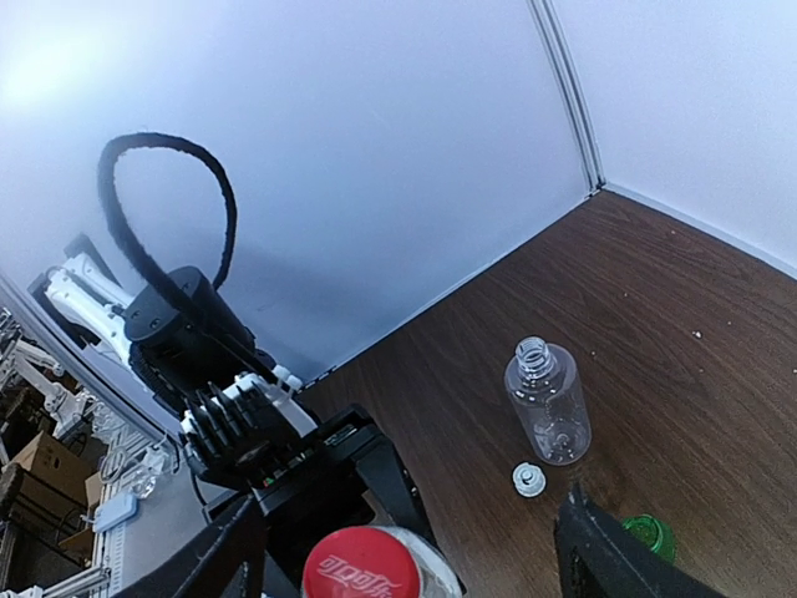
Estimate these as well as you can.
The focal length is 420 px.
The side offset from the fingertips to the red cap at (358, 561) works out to 1.3 cm to the left.
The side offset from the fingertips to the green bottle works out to 15.4 cm to the right.
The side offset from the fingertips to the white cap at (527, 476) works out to 12.6 cm to the right.
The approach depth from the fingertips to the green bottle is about 6.6 cm.
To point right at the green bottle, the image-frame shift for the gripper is down.
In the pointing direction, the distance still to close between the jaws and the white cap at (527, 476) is 23.3 cm.
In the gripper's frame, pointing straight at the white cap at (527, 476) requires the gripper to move down.
